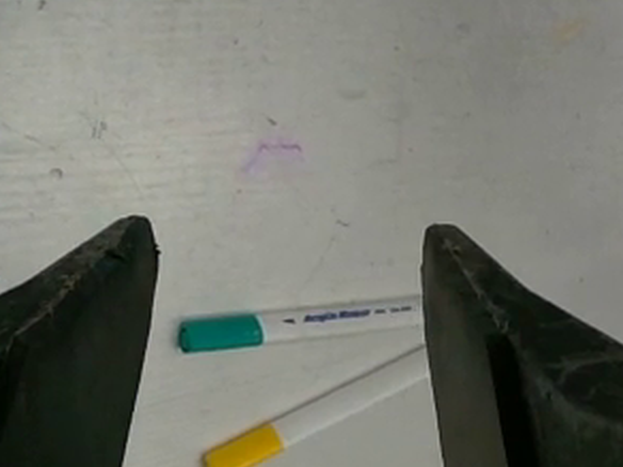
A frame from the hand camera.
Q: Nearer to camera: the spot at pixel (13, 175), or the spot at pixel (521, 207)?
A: The spot at pixel (13, 175)
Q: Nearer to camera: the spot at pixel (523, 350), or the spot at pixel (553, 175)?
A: The spot at pixel (523, 350)
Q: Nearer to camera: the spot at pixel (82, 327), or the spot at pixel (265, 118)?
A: The spot at pixel (82, 327)
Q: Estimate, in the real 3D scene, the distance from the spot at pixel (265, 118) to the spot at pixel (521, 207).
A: 150 mm
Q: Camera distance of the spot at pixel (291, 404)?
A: 364 mm
